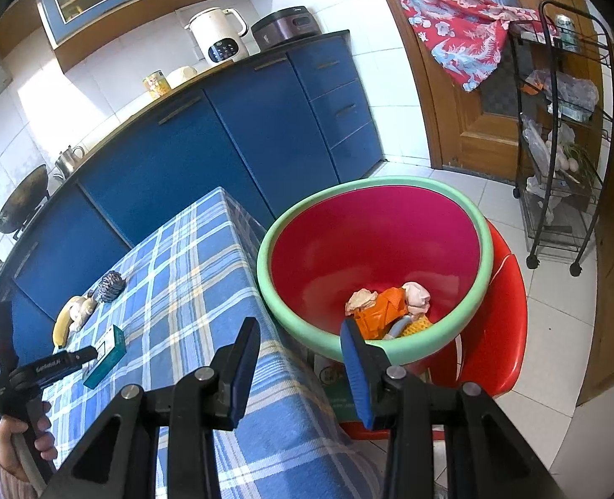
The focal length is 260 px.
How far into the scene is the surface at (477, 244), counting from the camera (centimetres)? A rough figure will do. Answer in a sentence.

From where the picture was taken, the surface at (477, 244) is about 22 cm away.

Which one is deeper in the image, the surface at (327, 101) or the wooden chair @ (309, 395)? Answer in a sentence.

I'd need a view that shows the wooden chair, and this one doesn't.

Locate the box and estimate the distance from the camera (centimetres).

(108, 358), 22 cm

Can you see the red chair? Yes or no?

Yes.

